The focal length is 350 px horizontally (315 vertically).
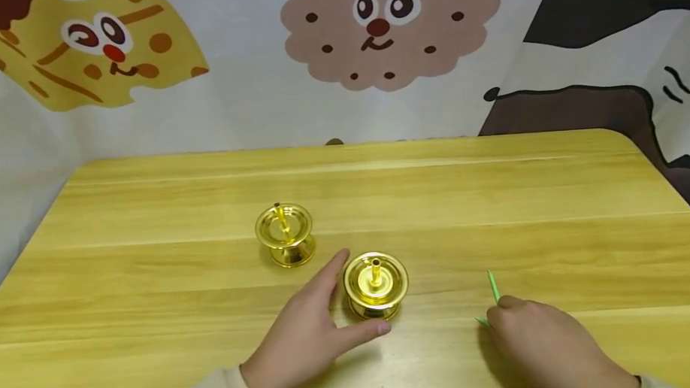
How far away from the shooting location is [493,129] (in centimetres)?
63.5

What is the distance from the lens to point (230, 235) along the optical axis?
21.22 inches

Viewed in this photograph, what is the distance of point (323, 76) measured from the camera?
0.500 metres

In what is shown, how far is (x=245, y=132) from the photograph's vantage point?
0.603 m

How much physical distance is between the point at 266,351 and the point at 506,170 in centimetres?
48.0

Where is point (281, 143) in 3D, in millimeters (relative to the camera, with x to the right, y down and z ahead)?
(-117, -103, 636)

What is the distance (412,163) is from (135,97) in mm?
450

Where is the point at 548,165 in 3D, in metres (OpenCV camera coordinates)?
(0.348, -0.055, 0.602)

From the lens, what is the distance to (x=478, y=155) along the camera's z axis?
24.29 inches

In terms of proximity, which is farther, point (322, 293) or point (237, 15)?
point (237, 15)

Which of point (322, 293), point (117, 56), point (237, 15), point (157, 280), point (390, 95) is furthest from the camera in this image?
point (390, 95)

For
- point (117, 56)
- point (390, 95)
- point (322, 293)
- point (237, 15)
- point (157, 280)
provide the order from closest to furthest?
point (322, 293), point (237, 15), point (117, 56), point (157, 280), point (390, 95)

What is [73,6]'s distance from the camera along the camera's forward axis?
38.2 centimetres

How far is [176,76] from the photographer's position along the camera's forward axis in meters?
0.481

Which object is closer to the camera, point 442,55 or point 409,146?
point 442,55

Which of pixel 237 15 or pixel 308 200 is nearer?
pixel 237 15

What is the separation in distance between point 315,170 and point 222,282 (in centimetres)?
24.2

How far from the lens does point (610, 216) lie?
0.548 metres

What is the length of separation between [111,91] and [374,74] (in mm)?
383

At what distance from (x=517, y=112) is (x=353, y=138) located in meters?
0.295

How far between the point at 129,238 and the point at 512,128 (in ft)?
2.209

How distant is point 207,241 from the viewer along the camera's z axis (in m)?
0.535

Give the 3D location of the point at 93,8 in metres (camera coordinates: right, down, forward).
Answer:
(-0.287, -0.234, 0.382)
